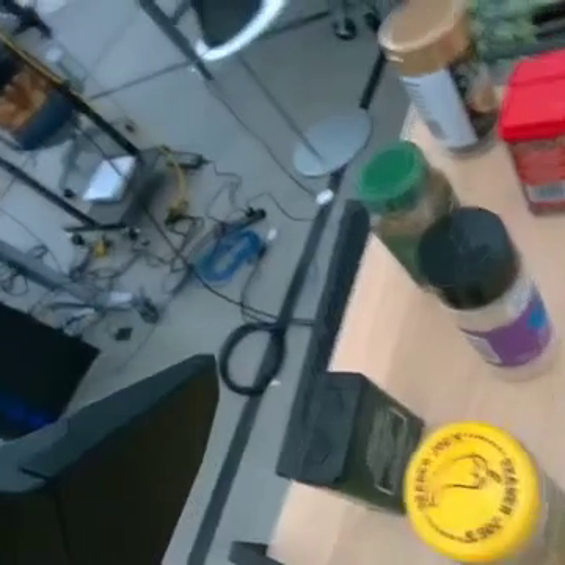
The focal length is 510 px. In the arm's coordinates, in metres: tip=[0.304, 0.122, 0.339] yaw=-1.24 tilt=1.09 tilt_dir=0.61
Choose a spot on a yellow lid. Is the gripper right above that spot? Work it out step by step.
Yellow lid: pixel (473, 501)
Where the gripper would land: (511, 488)
Error right in the picture ≈ -0.015 m
Error up in the picture ≈ -0.002 m
Picture right, in the arm's axes = (cos(yaw), sin(yaw)) = (cos(-1.24), sin(-1.24)) = (0.325, -0.946)
Picture up, in the arm's axes = (-sin(yaw), cos(yaw)) = (0.946, 0.325)
Move = error right × picture right + error up × picture up = -0.015 × (0.325, -0.946) + (-0.002) × (0.946, 0.325) = (-0.007, 0.014) m
Target = tip + move = (0.304, 0.122) + (-0.007, 0.014) = (0.297, 0.136) m
Length of the move = √((-0.007)² + 0.014²) = 0.016 m
Lined up (within 0.02 m)? 0.016 < 0.02, so yes
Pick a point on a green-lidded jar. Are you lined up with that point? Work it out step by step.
Green-lidded jar: pixel (407, 195)
Where the gripper would land: (511, 488)
Error right in the picture ≈ -0.028 m
Error up in the picture ≈ 0.160 m
Picture right, in the arm's axes = (cos(yaw), sin(yaw)) = (cos(-1.24), sin(-1.24)) = (0.325, -0.946)
Picture up, in the arm's axes = (-sin(yaw), cos(yaw)) = (0.946, 0.325)
Move = error right × picture right + error up × picture up = -0.028 × (0.325, -0.946) + 0.160 × (0.946, 0.325) = (0.142, 0.078) m
Target = tip + move = (0.304, 0.122) + (0.142, 0.078) = (0.446, 0.200) m
Length of the move = √(0.142² + 0.078²) = 0.162 m
Lined up (within 0.02 m)? 0.162 ≥ 0.02, so no
